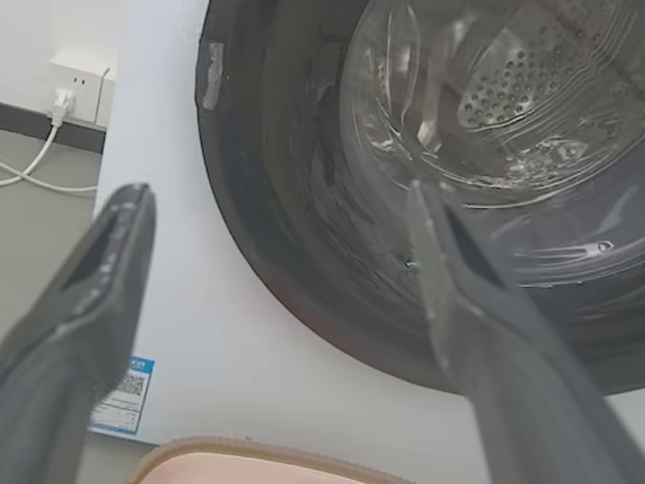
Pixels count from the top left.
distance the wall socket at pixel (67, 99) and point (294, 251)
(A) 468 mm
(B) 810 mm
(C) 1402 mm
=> B
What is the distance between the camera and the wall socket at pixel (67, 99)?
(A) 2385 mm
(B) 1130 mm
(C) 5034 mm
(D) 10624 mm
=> B
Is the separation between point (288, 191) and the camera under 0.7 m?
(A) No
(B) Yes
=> B
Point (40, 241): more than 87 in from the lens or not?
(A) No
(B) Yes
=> A
